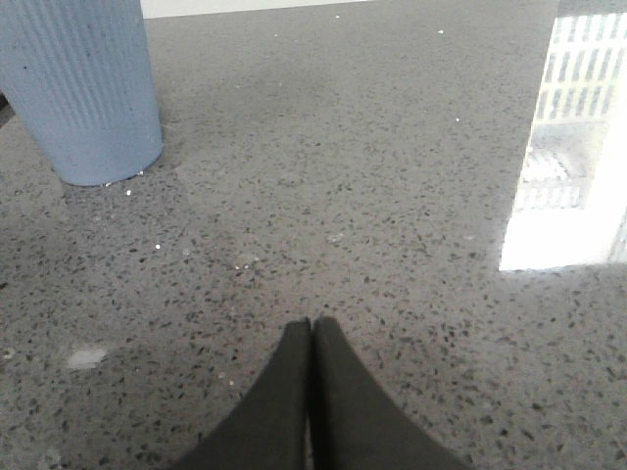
Q: Which is nearer to the camera, would you say: the spot at 439,165 or the spot at 441,253?
A: Should be the spot at 441,253.
Q: The spot at 403,117 farther than the spot at 58,209 by? Measure in inches.
A: About 2.3 inches further away.
Q: The spot at 275,102 nearer to the lens than the spot at 192,328?
A: Nope
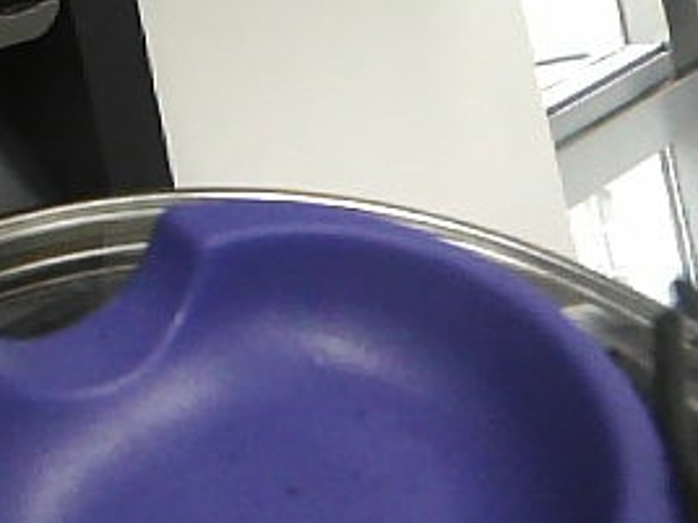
Q: Which is nearer to the camera, would you say: the spot at 360,388 or the spot at 462,120?
A: Should be the spot at 360,388.
Q: The spot at 48,16 farther than the spot at 407,503 by? Measure in inches.
A: About 13.9 inches further away.
Q: The spot at 605,323 nearer to the lens than the spot at 222,456?
A: Nope
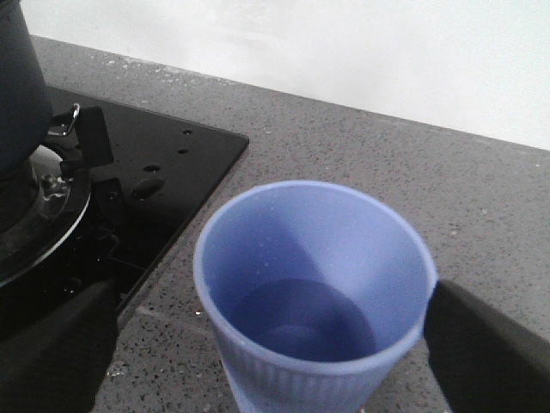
Q: Which is nearer to the camera, would you say: the spot at 521,15 or the spot at 412,247?
A: Should be the spot at 412,247.
Q: The spot at 84,260 farther than the spot at 406,261 by? Measure in inches.
A: About 4.6 inches further away.
Q: The spot at 34,389 nearer to the lens than the spot at 436,336?
A: Yep
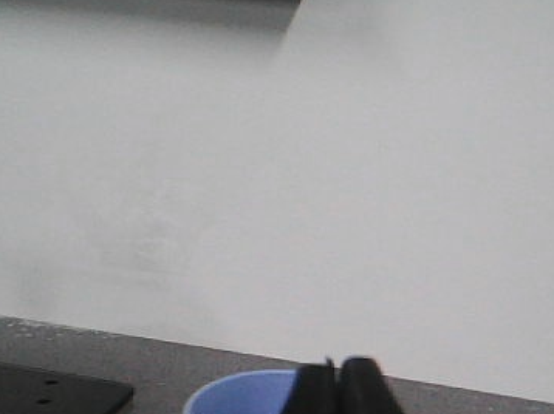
Q: Which is nearer to the camera, would you say: the spot at 130,390 or the spot at 11,317?
A: Should be the spot at 130,390.
Q: The spot at 325,190 farther than the spot at 352,368 by? Measure in inches.
A: About 18.8 inches further away.
Q: The spot at 455,53 nearer to the lens than the spot at 104,244?
A: Yep
